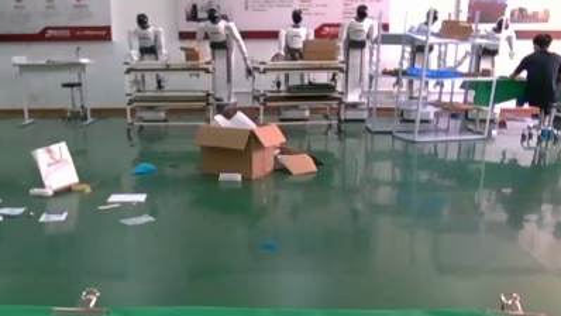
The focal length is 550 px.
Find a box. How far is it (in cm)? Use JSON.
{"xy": [230, 150], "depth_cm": 428.5}
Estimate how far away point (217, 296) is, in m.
2.67
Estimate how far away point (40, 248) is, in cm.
316.2
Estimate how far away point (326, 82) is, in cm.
682.9
